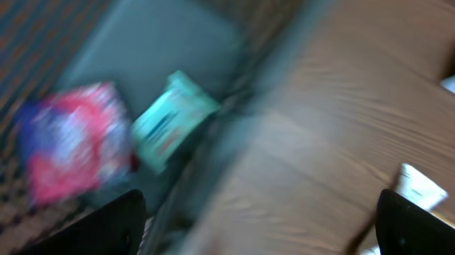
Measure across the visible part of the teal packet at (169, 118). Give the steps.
Actual size ≈ 14.0 cm
Edges: (138, 155), (198, 87)
Size in pixels = sqrt((198 - 138)^2 + (155 - 87)^2) = 91 px
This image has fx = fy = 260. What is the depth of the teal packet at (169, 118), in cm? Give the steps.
Distance = focal length * actual size / size in pixels = 260 * 14.0 / 91 = 40.0 cm
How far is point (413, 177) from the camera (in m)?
0.474
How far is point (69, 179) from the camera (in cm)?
33.4
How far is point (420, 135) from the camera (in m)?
0.504
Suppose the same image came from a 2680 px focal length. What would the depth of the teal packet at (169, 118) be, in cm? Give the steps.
Distance = focal length * actual size / size in pixels = 2680 * 14.0 / 91 = 412.3 cm
